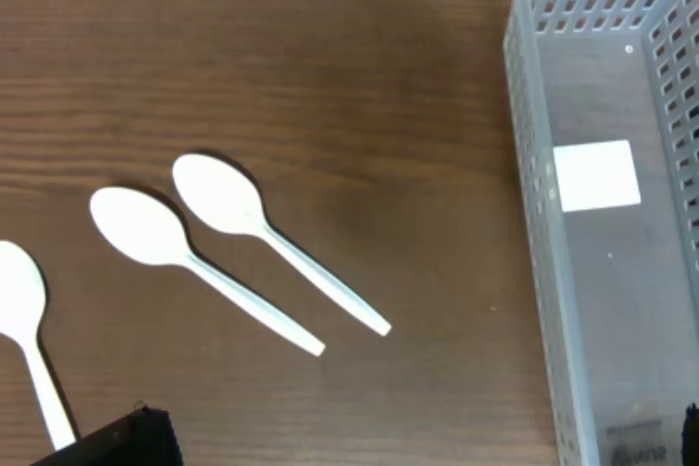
lateral move to align with the white basket at pixel (678,310)	Right 0.167 m
the white plastic spoon at pixel (10,289) sideways correction	Left 0.253 m
depth reading for the white basket at pixel (678,310)	0.354 m
the white plastic spoon at pixel (10,289) depth (from camera)	0.331 m
